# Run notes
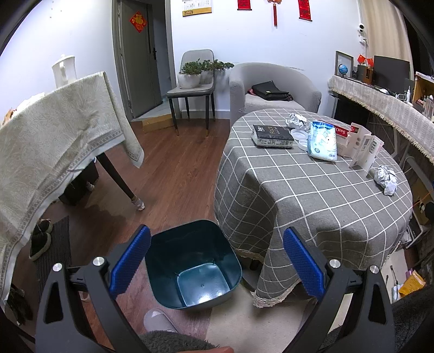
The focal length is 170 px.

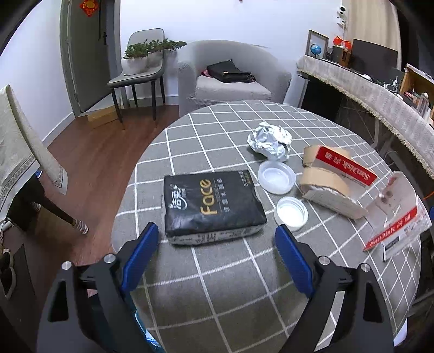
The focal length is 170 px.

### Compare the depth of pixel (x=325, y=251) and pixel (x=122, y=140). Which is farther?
pixel (x=122, y=140)

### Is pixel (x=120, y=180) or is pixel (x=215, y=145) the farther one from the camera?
pixel (x=120, y=180)

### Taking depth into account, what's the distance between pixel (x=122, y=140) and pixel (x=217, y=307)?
about 128.1 cm

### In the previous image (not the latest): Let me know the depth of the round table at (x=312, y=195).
about 19.6 cm

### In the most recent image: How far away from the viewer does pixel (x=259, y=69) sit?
about 102.1 cm

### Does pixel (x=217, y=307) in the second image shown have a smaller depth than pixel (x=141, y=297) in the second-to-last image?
yes

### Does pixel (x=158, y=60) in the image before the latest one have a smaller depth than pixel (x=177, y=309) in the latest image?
no

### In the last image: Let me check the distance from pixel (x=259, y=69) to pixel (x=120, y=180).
about 120.8 cm

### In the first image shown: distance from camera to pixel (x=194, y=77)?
about 128.5 cm

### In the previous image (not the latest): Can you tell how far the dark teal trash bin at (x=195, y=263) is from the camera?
about 60.6 cm

